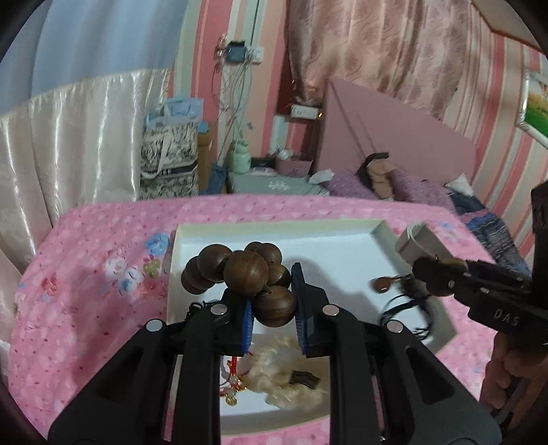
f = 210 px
Prompt: Going by depth from the camera, is pixel (191, 283) the nearer one relative to pixel (316, 107)?
Response: yes

Prompt: Going by depth from the camera, is pixel (201, 181) the nearer one relative to pixel (357, 190)?
Response: yes

Prompt: Going by depth from the camera, is pixel (120, 196) the nearer one relative to pixel (107, 229)?
Response: no

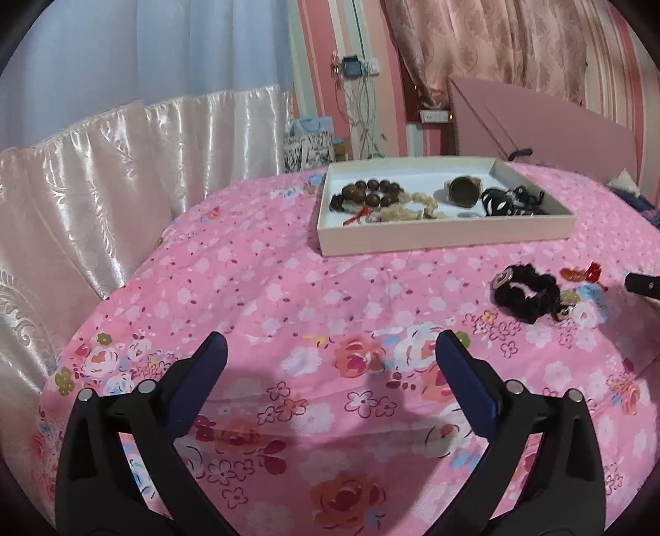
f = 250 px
Prompt: Going by depth from the camera, is pixel (403, 125) the nearer one relative to pixel (248, 458)?
Response: no

Prompt: Going by depth from the camera, is pixel (232, 135) the nearer one relative to pixel (137, 372)?
Response: no

Prompt: Going by depth from the camera, is pixel (211, 87) the nearer one relative to pixel (145, 85)?
Response: no

